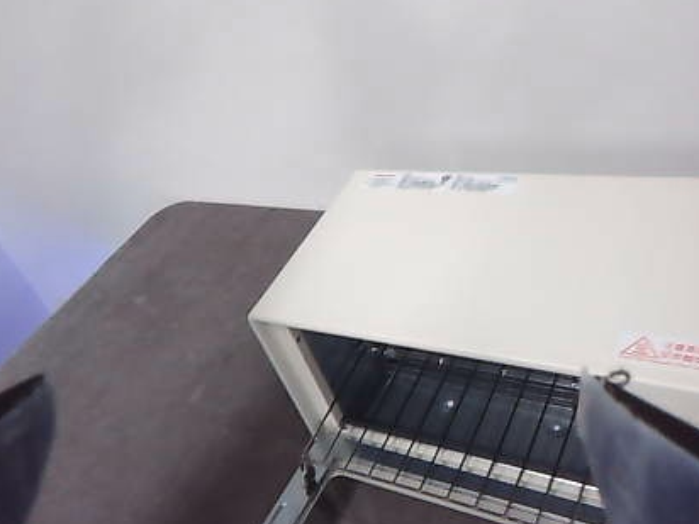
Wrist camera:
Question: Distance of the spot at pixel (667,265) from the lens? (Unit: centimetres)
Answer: The camera is 52.5cm from the spot at pixel (667,265).

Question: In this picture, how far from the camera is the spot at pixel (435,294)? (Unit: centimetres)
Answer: That's 57.6cm.

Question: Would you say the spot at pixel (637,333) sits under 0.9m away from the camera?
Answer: Yes

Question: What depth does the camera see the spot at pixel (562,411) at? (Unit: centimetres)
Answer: Approximately 62.7cm.

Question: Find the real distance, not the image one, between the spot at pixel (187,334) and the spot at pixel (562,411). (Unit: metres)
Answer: Just about 0.501m.

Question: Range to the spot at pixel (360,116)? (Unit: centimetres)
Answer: Looks like 94.0cm.

